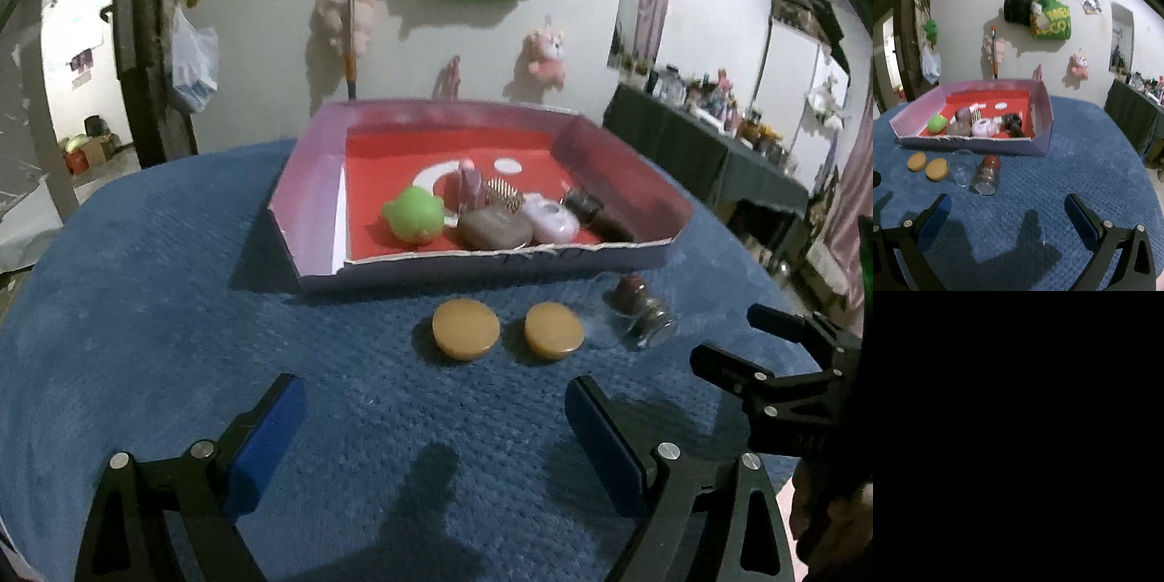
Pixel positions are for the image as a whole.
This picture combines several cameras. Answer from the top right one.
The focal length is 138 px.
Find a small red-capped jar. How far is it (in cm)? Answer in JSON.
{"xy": [988, 174], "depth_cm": 16.3}
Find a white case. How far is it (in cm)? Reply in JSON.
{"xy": [984, 130], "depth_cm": 23.5}
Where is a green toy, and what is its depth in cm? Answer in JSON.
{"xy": [937, 124], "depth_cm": 25.3}
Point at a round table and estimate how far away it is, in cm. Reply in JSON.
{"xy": [1096, 145], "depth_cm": 23.0}
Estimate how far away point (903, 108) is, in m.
0.457
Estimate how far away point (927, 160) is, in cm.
21.6
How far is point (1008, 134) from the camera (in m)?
0.257
